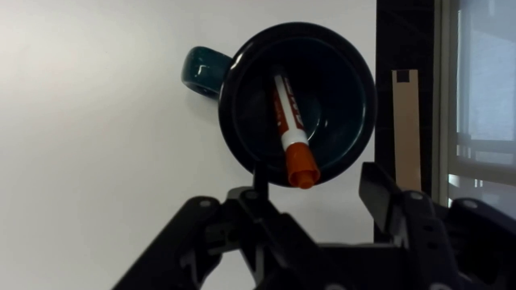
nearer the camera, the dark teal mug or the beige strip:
the dark teal mug
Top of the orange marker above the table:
4.1 in
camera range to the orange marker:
7.0 in
